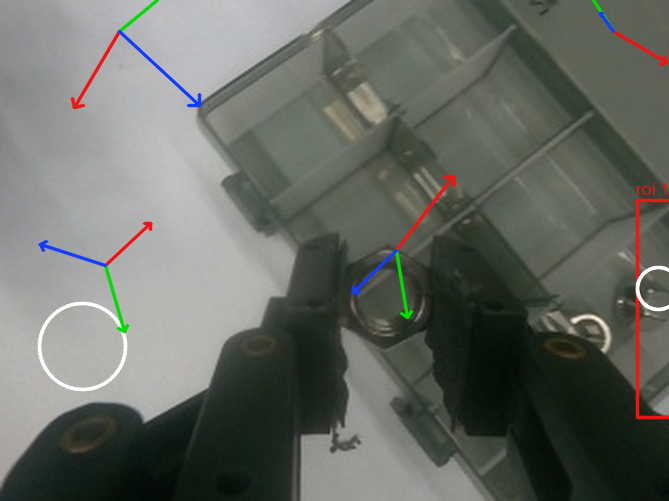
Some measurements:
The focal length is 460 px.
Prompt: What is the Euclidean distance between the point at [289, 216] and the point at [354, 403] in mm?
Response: 89 mm

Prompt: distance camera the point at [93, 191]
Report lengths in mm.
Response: 214 mm

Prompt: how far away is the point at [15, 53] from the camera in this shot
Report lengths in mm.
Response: 223 mm

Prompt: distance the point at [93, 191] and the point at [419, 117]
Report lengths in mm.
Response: 157 mm

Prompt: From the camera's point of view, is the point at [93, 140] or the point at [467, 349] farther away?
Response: the point at [93, 140]

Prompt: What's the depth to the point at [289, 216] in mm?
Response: 203 mm

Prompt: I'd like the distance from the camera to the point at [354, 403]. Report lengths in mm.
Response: 205 mm

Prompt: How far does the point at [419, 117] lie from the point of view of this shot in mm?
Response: 211 mm

